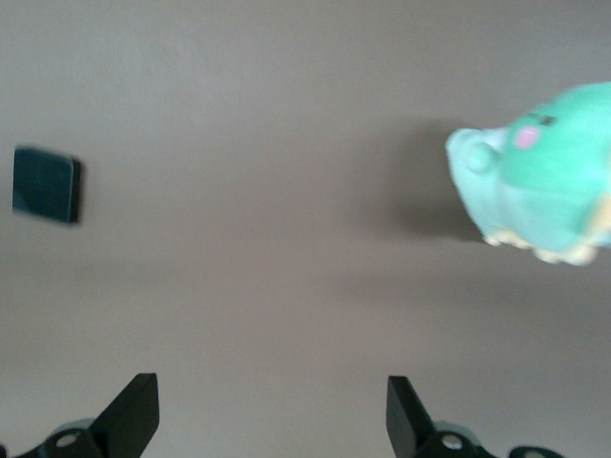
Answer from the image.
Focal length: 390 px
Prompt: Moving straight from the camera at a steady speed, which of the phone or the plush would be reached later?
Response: the phone

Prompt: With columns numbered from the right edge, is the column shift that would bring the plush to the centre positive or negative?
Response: positive

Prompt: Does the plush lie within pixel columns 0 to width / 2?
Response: no

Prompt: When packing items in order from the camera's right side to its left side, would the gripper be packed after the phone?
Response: no

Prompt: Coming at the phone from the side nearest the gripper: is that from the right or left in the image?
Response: right

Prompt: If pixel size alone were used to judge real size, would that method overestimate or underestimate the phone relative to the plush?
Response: underestimate

